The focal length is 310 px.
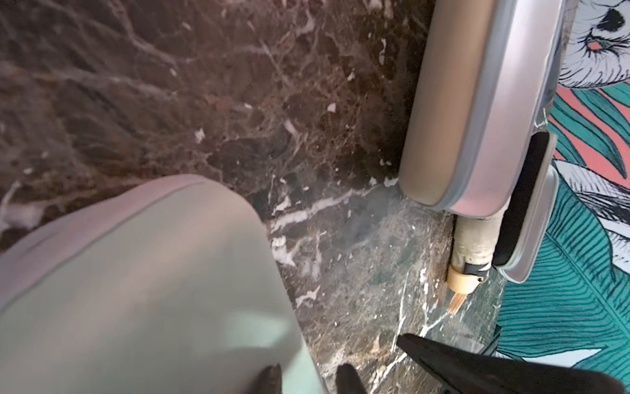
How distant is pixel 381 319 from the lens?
0.803ft

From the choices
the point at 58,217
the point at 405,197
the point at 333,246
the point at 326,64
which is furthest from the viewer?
the point at 405,197

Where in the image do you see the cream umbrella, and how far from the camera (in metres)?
(472, 249), 0.312 metres

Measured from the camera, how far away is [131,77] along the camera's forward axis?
0.293 feet

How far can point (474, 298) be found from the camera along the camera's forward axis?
1.515 feet

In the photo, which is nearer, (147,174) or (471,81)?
(147,174)

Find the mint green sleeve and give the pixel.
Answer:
(98, 326)

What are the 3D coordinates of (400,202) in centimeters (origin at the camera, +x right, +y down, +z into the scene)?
(6.2, 0.4, 23.1)

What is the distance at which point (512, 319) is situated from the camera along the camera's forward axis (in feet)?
2.297

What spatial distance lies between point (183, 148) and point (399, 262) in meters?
0.194

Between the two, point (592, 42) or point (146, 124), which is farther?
point (592, 42)

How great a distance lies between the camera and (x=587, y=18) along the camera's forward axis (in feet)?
2.174

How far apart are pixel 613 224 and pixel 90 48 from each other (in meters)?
0.825

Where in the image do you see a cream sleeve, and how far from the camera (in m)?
[468, 76], 0.154 m

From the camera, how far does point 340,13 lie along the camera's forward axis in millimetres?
148

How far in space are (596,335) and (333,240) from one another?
722 millimetres

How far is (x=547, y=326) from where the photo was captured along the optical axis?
0.662 metres

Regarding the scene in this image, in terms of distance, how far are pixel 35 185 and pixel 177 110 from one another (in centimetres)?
4.3

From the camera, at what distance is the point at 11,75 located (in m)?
0.071

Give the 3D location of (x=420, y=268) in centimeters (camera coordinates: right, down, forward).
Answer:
(9.5, 6.0, 28.4)
